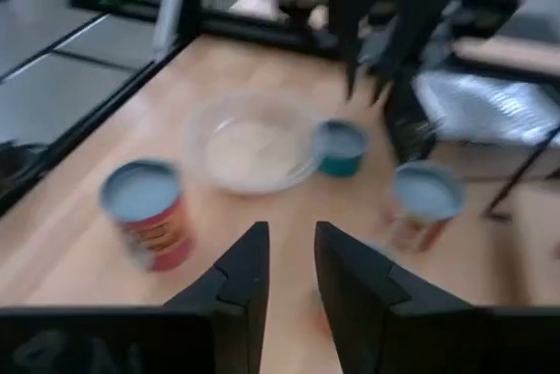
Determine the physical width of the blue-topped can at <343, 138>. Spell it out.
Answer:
forty-eight millimetres
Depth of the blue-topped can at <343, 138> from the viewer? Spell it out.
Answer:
three hundred eighty-two millimetres
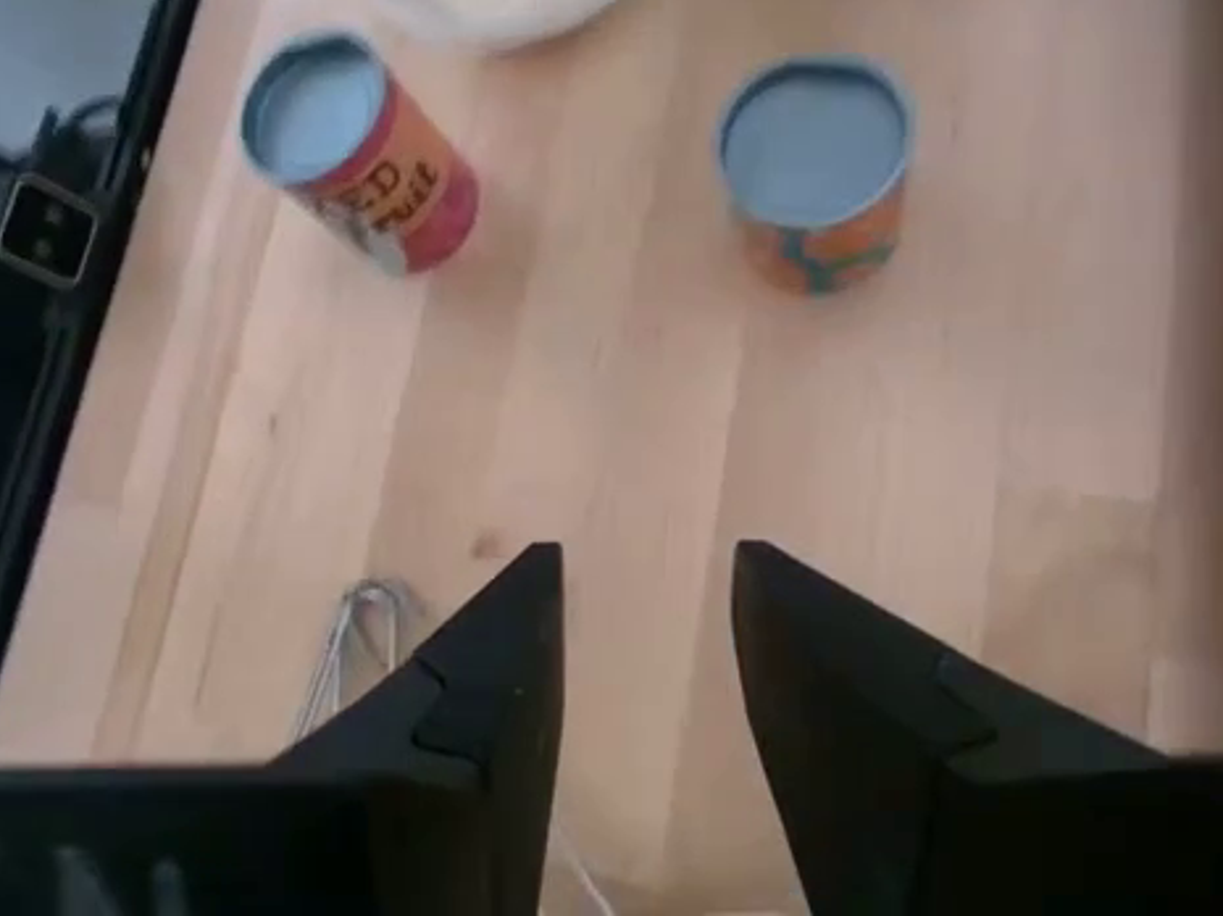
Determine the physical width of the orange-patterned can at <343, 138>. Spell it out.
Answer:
fifty-six millimetres
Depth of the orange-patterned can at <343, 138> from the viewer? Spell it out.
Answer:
three hundred eleven millimetres
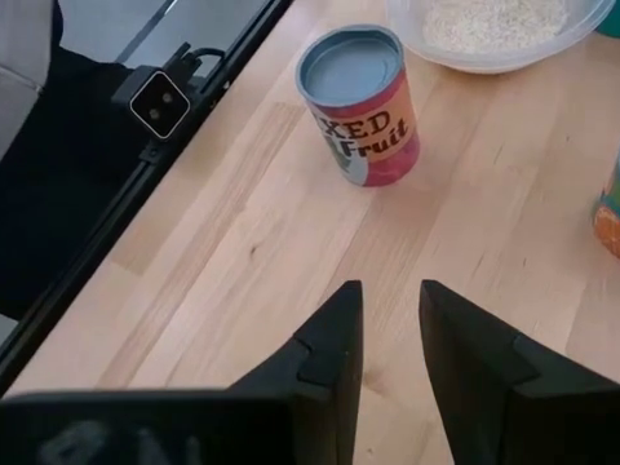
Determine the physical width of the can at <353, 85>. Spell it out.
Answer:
fifty-eight millimetres
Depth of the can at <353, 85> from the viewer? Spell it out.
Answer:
two hundred thirty-eight millimetres
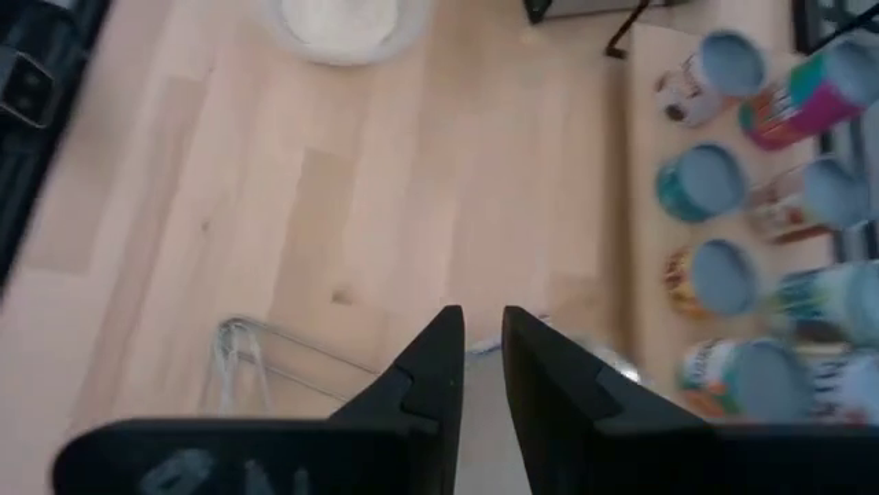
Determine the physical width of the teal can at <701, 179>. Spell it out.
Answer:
seventy-one millimetres
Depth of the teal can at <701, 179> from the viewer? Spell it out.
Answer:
three hundred seventy-eight millimetres
